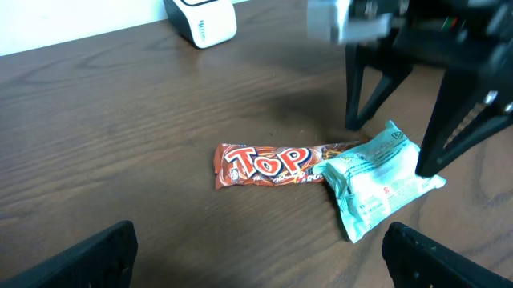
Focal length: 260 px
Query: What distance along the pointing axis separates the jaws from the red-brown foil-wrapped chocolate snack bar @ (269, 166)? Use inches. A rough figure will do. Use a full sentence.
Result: Projected onto the approach axis, the distance from the fingertips to the red-brown foil-wrapped chocolate snack bar @ (269, 166) comes to 6 inches.
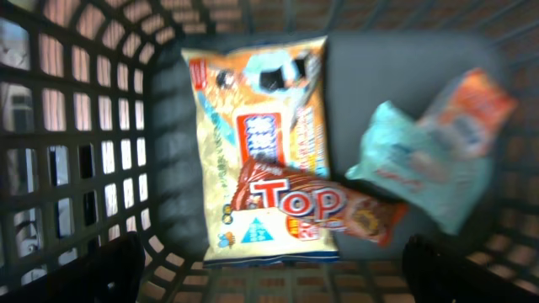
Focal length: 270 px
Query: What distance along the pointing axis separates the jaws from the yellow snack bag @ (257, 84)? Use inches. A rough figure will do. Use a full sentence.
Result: Projected onto the approach axis, the distance from the fingertips to the yellow snack bag @ (257, 84) comes to 7 inches.
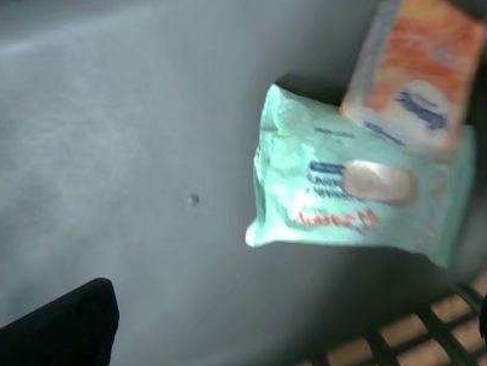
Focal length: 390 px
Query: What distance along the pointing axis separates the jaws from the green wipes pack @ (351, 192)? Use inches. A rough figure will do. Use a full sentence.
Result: Projected onto the approach axis, the distance from the fingertips to the green wipes pack @ (351, 192) comes to 4 inches.
